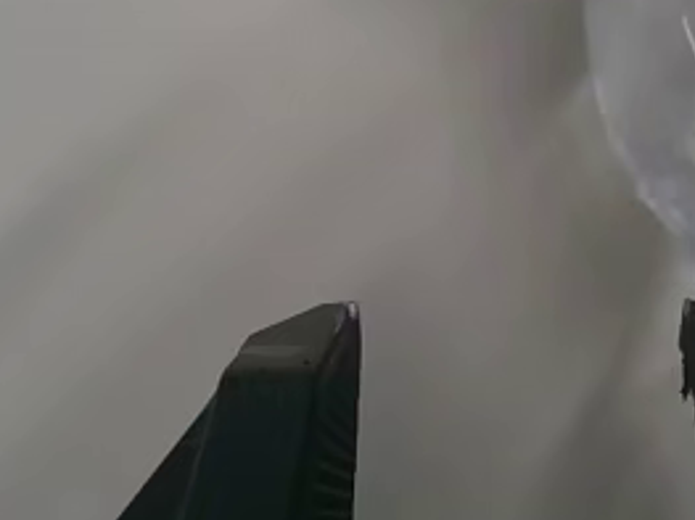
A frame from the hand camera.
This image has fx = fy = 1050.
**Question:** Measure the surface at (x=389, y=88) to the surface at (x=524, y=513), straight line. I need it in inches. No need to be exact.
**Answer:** Around 2in, point to point.

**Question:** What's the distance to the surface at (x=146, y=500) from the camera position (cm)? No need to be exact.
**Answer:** Maybe 7cm.

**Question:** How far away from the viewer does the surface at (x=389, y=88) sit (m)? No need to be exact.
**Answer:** It's roughly 0.13m from the lens.

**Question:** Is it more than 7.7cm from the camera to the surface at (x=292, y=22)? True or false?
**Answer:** true

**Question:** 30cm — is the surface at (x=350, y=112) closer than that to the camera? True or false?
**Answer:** true

